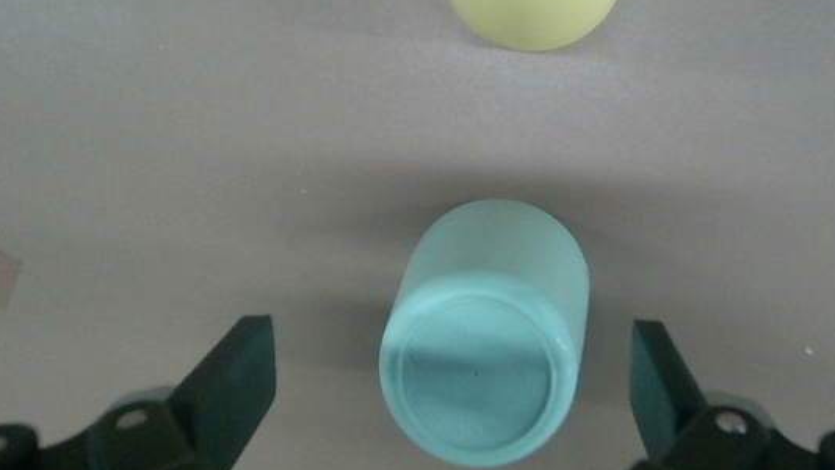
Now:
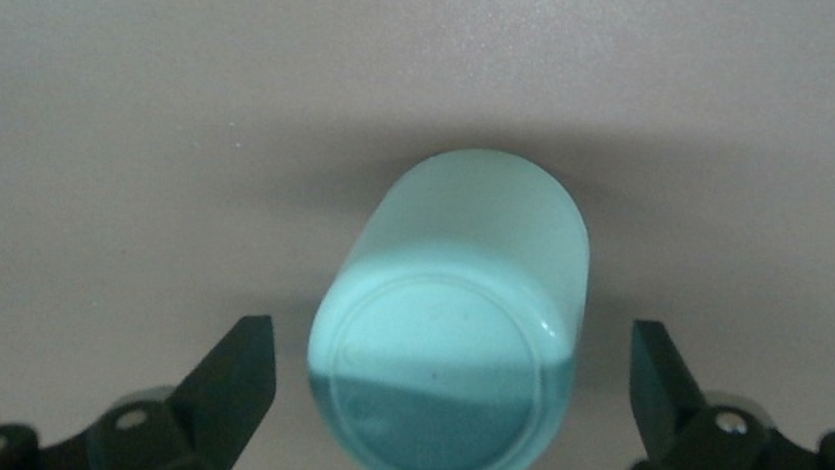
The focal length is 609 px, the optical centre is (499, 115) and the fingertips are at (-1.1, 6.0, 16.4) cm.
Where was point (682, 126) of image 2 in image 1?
[665, 183]
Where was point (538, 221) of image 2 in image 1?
[550, 259]
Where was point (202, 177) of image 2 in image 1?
[273, 216]
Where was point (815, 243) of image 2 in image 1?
[775, 281]
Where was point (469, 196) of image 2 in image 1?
[497, 238]
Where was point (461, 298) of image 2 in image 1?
[496, 316]
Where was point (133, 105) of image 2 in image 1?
[217, 156]
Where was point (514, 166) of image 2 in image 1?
[530, 214]
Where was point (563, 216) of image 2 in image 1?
[569, 255]
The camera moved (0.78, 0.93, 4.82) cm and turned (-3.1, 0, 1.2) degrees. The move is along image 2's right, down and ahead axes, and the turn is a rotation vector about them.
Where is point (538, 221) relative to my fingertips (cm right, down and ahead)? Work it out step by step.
Match in image 1: (550, 259)
Lens distortion: small
Without the rotation = (550, 259) rotated by (3.1, 0, -1.2) degrees = (552, 224)
Parallax in x = 552 - 538 = 14 px
Pixels from centre = 552 - 499 = 53 px
Depth = (focal length * move right - pixels from centre * move ahead) / parallax = (609 * 0.78 - 53 * 4.82) / 14 = (475.02 - 255.46) / 14 = 219.56 / 14 = 15.7 cm
Right of the camera = (x - centre x) * depth / focal length = (538 - 499) * 15.7 / 609 = 1.0 cm
Down from the camera = (y - centre y) * depth / focal length = (221 - 115) * 15.7 / 609 = 2.7 cm
From the fingertips = (right, down, depth) - fingertips = (1.0, 2.7, 15.7) - (-1.1, 6.0, 16.4) = (2.1, -3.3, -0.7) cm
Between the fingers? no
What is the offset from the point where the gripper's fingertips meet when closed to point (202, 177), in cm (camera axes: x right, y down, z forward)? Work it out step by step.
Match in image 1: (273, 216)
Lens distortion: small
Without the rotation = (273, 216) rotated by (3.1, 0, -1.2) degrees = (277, 187)
Parallax in x = 277 - 202 = 75 px
Pixels from centre = 277 - 499 = -222 px
Depth = (focal length * move right - pixels from centre * move ahead) / parallax = (609 * 0.78 - (-222) * 4.82) / 75 = (475.02 - (-1070.04)) / 75 = 1545.06 / 75 = 20.6 cm
Right of the camera = (x - centre x) * depth / focal length = (202 - 499) * 20.6 / 609 = -10.0 cm
Down from the camera = (y - centre y) * depth / focal length = (177 - 115) * 20.6 / 609 = 2.1 cm
From the fingertips = (right, down, depth) - fingertips = (-10.0, 2.1, 20.6) - (-1.1, 6.0, 16.4) = (-8.9, -3.9, 4.2) cm
Between the fingers? no
